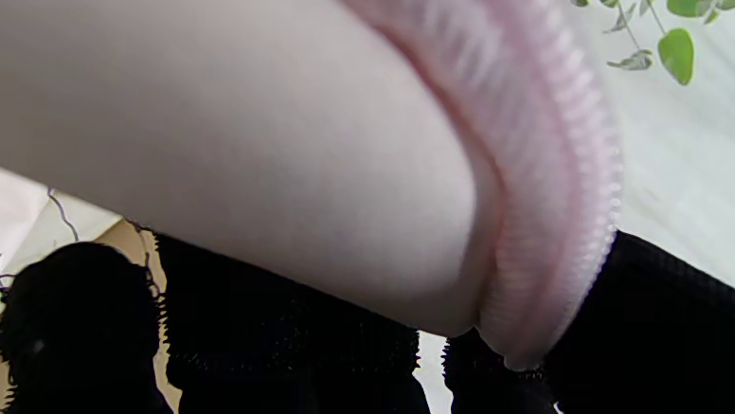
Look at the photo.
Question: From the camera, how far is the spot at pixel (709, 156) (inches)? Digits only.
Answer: 29.6

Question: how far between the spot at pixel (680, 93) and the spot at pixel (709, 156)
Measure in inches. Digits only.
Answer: 4.7

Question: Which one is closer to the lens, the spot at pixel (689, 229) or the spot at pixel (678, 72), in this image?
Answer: spot at pixel (689, 229)

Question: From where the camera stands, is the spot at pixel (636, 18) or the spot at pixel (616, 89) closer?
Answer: spot at pixel (616, 89)

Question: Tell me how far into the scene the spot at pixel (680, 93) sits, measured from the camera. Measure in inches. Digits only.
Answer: 31.8

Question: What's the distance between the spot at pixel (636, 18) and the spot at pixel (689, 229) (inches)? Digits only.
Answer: 16.3

